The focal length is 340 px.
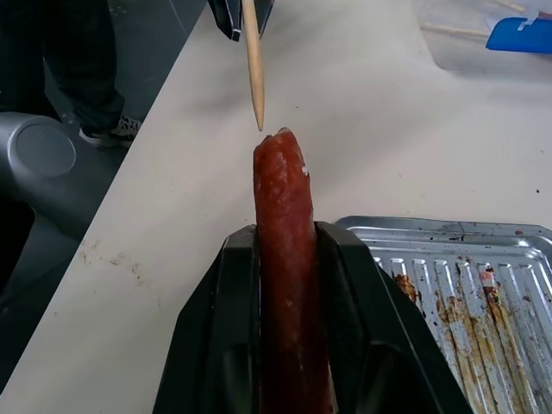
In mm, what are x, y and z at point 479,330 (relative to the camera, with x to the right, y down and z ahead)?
(103, 61, 166)

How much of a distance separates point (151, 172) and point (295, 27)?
0.190m

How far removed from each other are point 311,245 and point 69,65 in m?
0.987

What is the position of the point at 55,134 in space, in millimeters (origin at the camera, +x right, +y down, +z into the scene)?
(-219, -73, 343)

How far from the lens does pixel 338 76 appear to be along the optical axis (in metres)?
0.264

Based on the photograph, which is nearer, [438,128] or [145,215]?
[145,215]

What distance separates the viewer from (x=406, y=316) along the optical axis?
6.3cm

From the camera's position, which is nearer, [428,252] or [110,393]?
[110,393]

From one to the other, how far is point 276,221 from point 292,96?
18.4cm

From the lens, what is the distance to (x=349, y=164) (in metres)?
0.219

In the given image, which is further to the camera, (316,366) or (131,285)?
(131,285)

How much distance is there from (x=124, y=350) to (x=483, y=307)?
0.177 meters

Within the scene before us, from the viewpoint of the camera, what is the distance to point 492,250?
0.618 ft

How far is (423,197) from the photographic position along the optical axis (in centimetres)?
20.9

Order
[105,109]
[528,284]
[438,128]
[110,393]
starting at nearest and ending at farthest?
[110,393]
[528,284]
[438,128]
[105,109]

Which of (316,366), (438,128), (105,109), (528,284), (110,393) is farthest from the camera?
(105,109)

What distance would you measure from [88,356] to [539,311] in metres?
0.220

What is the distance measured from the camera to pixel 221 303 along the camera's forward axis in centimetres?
6.4

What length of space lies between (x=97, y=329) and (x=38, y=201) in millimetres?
247

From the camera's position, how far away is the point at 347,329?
0.212ft

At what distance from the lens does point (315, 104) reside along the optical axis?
9.67 inches

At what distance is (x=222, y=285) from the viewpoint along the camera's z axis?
6.7 centimetres

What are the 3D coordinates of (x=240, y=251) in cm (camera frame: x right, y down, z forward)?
(-0.7, 1.0, 7.7)
